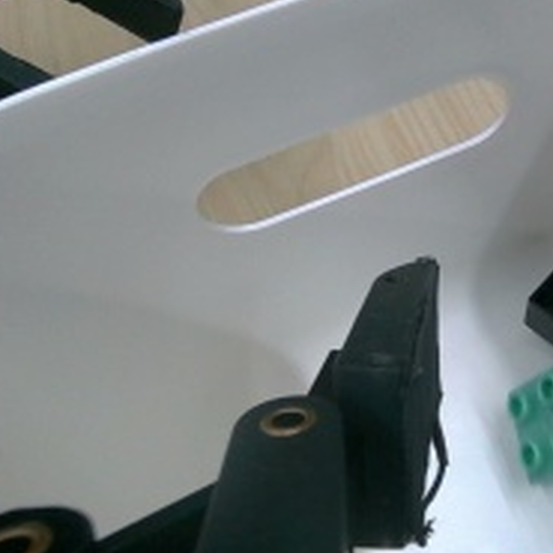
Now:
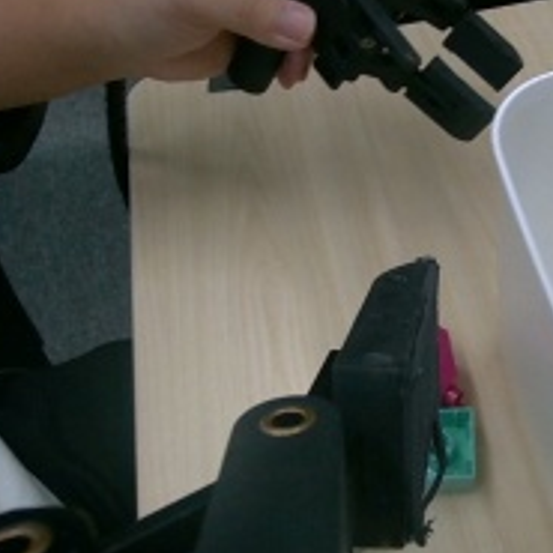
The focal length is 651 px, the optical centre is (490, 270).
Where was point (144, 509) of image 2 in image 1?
out of view
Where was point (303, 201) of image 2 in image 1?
out of view
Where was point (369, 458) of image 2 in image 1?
on the gripper
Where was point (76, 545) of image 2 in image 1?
on the gripper
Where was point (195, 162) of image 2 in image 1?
out of view
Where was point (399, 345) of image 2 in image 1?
on the gripper
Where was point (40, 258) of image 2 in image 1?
out of view
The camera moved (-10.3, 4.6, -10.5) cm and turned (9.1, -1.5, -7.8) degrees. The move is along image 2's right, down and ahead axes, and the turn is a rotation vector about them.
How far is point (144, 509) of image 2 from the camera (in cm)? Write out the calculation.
Same point in image 1: out of view, so can't triangulate
Depth: about 28.5 cm
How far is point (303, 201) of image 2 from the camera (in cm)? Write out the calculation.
Same point in image 1: out of view, so can't triangulate
Depth: about 38.9 cm
